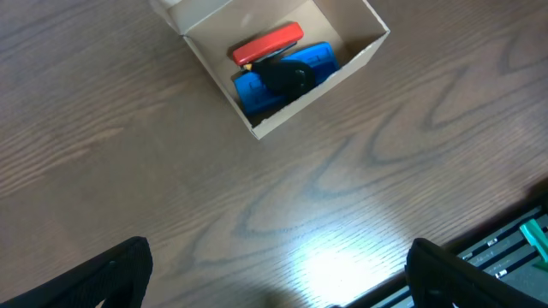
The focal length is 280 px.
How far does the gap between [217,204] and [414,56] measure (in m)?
0.358

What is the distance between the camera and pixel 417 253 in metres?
0.089

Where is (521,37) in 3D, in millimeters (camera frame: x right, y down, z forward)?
(355, -170, 398)

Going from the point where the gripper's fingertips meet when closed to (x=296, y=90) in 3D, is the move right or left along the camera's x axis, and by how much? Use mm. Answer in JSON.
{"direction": "right", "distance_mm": 28}

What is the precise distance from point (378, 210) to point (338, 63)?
0.217 metres

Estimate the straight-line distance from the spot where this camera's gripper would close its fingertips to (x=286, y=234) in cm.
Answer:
30.7

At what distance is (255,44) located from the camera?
0.376 metres

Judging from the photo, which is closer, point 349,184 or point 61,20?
point 349,184

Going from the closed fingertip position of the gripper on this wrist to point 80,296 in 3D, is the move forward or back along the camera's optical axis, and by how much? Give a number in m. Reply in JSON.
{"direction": "back", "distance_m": 0.032}

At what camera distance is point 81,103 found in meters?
0.415

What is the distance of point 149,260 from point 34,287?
0.456 metres

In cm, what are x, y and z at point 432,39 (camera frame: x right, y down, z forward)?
(22.9, -16.8, 40.3)

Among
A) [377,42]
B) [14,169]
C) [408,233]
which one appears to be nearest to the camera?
[377,42]

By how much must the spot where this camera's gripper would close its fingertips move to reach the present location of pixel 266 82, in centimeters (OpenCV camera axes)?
(-1.1, -12.9, 27.2)

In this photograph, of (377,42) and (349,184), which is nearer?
(377,42)

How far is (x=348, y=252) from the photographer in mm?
387

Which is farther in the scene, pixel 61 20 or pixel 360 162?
pixel 61 20

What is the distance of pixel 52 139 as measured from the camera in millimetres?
413

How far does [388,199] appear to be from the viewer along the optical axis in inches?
15.35

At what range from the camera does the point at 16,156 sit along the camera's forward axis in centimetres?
41.3

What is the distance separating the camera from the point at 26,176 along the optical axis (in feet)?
1.346

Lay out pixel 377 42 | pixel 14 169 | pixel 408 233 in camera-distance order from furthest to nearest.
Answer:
pixel 14 169 → pixel 408 233 → pixel 377 42

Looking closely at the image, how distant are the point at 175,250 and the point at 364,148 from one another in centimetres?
30.7

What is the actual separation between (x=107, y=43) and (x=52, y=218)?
10.80 inches

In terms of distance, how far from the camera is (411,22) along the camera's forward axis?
0.406m

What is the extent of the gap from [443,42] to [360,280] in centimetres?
36.2

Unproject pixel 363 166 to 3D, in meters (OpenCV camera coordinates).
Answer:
(0.124, 0.017, 0.394)
